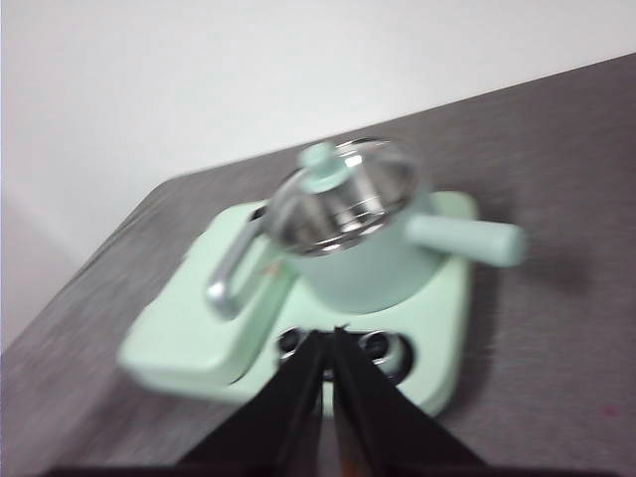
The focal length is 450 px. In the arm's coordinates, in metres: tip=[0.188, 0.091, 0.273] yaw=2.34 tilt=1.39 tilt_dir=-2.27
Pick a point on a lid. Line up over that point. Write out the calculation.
Lid: at (348, 188)
Going straight down, the gripper lands: below the picture
Error right in the picture ≈ -0.026 m
Error up in the picture ≈ 0.278 m
Picture right, in the arm's axes = (cos(yaw), sin(yaw)) = (cos(2.34), sin(2.34)) = (-0.696, 0.718)
Picture up, in the arm's axes = (-sin(yaw), cos(yaw)) = (-0.718, -0.696)
Move = error right · picture right + error up · picture up = -0.026 · (-0.696, 0.718) + 0.278 · (-0.718, -0.696) = (-0.182, -0.212) m
Goal = tip + move = (0.188, 0.091) + (-0.182, -0.212) = (0.006, -0.121) m
Distance to move = √((-0.182)² + (-0.212)²) = 0.279 m
Lined up already (within 0.02 m)? 0.279 ≥ 0.02, so no
